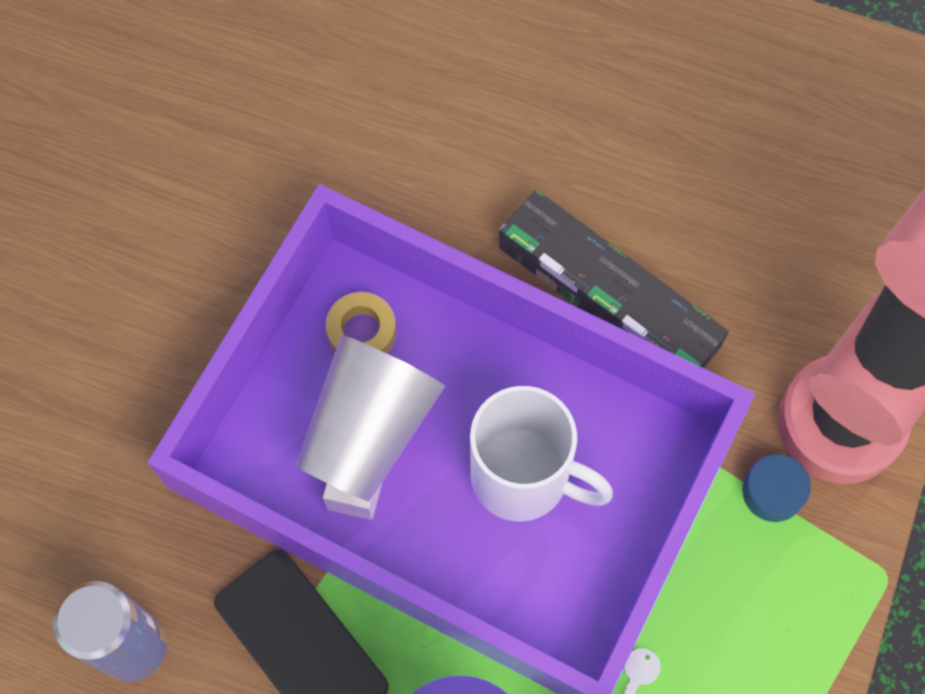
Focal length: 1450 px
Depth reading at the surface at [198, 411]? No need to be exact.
1098 mm
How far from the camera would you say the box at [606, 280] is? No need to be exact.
1170 mm
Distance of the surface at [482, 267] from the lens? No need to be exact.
1135 mm
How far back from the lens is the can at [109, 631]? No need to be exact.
982 mm
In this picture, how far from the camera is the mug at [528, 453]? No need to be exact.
1154 mm
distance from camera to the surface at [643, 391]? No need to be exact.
1175 mm
